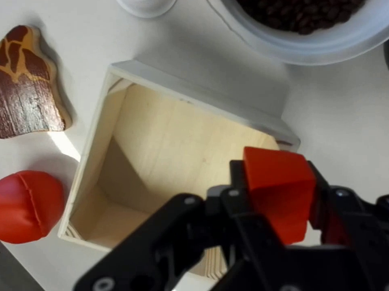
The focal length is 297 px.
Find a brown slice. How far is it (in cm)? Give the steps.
Location: (20, 87)
Endpoints: (2, 38), (30, 132)
Apparent size = sqrt((30 - 2)**2 + (132 - 38)**2) = 98 px
Actual size ~ 7.1 cm
Depth = focal length * actual size / apparent size = 297 * 7.1 / 98 = 21.5 cm
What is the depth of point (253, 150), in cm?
16.6
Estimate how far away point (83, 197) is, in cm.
23.1
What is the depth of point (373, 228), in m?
0.096
